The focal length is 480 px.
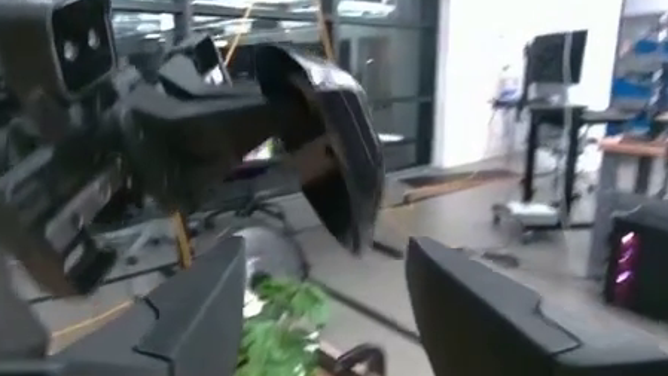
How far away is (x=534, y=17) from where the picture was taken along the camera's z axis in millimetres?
5050

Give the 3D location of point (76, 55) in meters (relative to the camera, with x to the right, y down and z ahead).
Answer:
(-0.124, -0.064, 0.218)

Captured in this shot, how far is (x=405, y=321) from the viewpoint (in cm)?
245.1

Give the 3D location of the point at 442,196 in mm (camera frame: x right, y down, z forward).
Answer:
(970, 74, 4494)

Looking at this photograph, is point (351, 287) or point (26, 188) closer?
point (26, 188)

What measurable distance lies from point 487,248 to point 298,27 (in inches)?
94.31

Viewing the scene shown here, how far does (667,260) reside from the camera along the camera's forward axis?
245.4cm

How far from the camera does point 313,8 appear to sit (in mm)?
4215

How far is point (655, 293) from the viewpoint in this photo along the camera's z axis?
2514 mm

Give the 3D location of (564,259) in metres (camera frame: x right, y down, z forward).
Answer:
(1.447, 0.447, 3.211)

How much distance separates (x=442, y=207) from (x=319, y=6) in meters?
2.07

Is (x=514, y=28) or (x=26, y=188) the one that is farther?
(x=514, y=28)

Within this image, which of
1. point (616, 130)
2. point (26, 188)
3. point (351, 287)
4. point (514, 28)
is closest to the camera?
point (26, 188)

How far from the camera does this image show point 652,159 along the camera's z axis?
290.8cm

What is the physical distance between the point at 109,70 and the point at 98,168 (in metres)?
0.07

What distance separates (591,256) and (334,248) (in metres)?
1.54

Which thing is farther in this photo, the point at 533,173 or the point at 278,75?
the point at 533,173

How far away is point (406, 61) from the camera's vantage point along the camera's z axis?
5142 millimetres

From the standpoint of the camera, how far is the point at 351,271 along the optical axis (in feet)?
9.90

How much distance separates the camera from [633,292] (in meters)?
2.60

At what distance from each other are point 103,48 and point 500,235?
3616mm

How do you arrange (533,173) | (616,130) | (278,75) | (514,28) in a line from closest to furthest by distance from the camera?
(278,75), (616,130), (533,173), (514,28)

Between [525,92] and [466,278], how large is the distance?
3.61 metres
